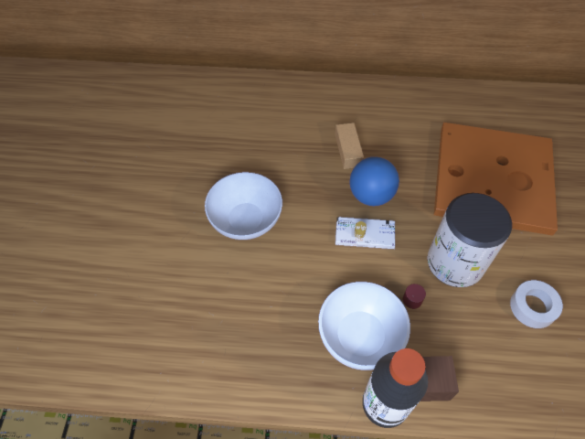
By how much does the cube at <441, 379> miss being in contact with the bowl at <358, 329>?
0.6 in

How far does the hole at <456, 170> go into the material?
0.5 in

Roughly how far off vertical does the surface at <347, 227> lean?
90°

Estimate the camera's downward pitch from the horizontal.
58°

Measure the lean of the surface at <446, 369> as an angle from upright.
90°

